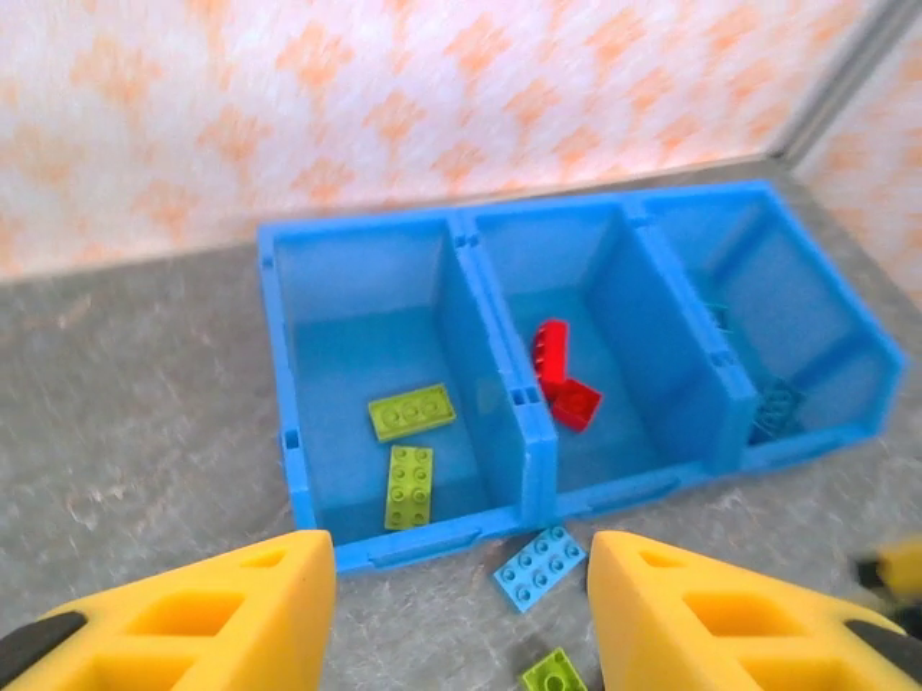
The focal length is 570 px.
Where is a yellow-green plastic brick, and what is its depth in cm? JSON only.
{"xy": [408, 413], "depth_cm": 45.6}
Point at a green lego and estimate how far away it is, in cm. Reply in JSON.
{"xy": [558, 665], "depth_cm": 37.2}
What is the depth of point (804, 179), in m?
0.78
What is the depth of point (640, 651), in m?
0.07
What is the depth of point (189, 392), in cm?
45.1
